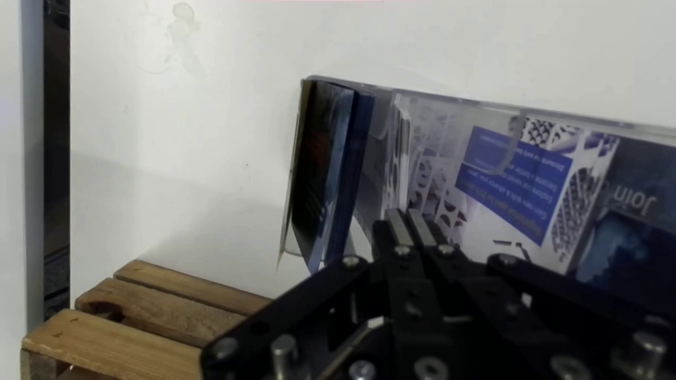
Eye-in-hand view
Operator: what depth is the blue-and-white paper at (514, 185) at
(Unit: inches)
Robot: That's 6.5 in.
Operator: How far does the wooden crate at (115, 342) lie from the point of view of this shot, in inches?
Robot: About 12.1 in from the camera.
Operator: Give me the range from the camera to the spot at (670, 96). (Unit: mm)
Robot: Maybe 298 mm.
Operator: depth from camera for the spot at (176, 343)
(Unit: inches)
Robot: It's roughly 12.6 in from the lens.
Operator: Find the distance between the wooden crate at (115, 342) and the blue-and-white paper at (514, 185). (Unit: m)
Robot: Looks like 0.329 m.
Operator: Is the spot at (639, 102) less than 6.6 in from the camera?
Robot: No.
